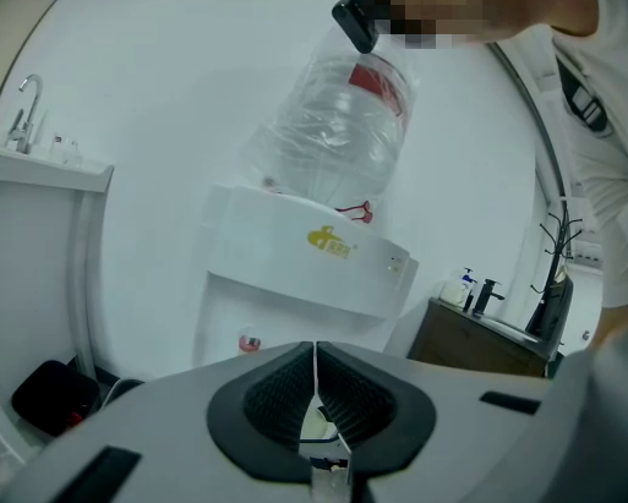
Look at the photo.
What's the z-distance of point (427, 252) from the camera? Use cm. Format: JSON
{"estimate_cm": 61.2}

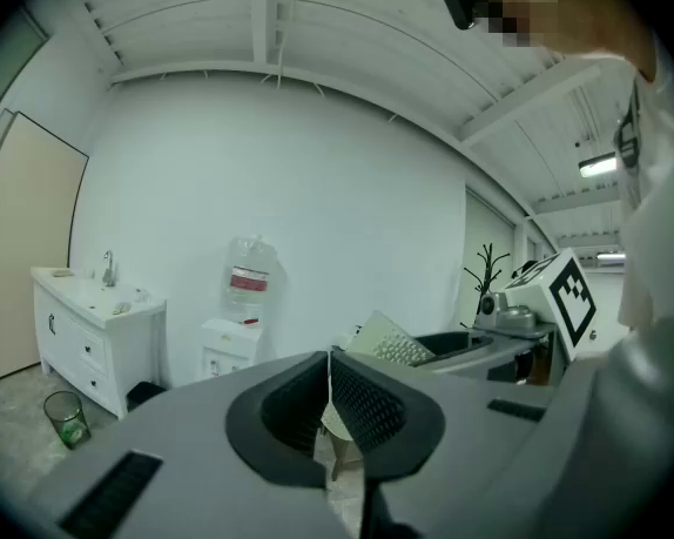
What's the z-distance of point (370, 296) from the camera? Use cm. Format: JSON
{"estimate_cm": 120.8}

